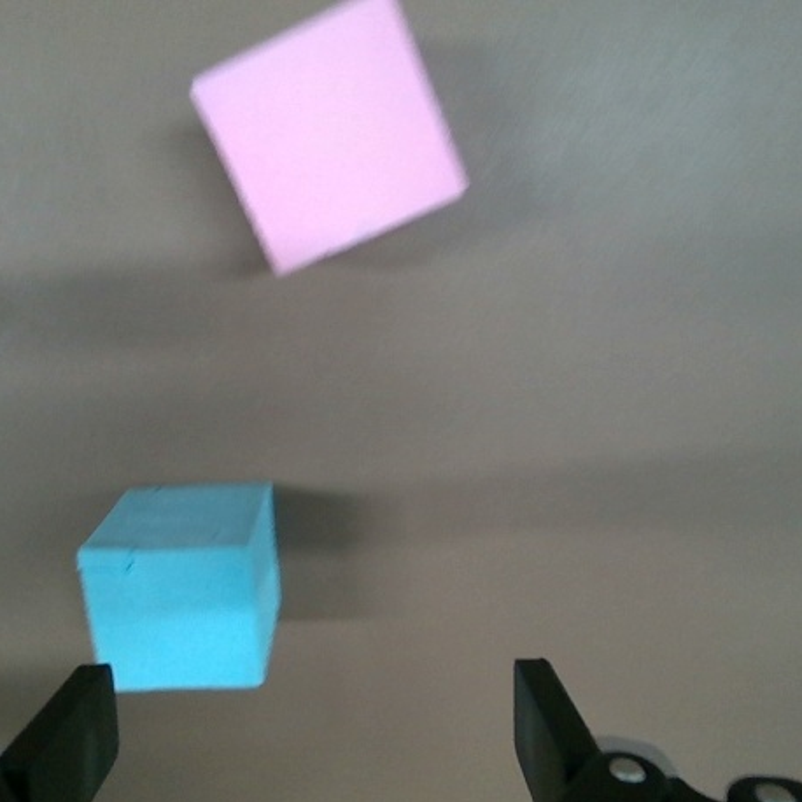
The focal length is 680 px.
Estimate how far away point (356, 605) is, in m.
0.30
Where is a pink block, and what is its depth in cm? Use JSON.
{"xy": [324, 121], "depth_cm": 18.8}
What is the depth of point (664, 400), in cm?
27.3
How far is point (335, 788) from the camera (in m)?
0.34
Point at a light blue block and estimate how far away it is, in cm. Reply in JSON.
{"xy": [179, 564], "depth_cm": 23.5}
